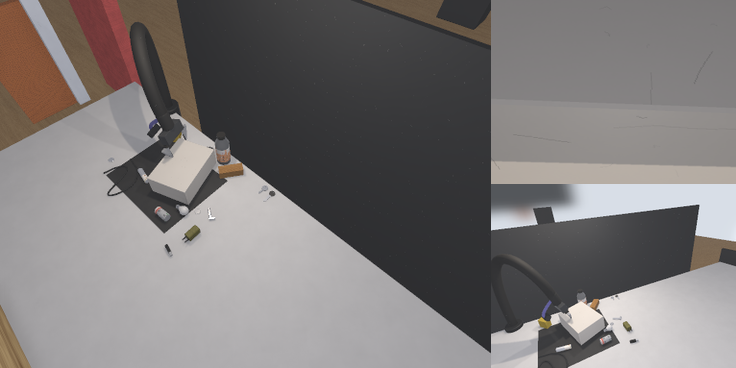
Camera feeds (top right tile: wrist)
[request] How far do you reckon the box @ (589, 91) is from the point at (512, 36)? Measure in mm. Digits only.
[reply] 26
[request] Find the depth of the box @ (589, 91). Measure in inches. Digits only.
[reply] 2.7
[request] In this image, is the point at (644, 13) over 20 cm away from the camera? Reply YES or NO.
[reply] NO
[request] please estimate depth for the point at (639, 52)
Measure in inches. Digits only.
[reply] 3.0
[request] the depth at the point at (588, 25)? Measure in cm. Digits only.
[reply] 8.3
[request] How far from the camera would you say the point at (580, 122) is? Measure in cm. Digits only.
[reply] 7.2
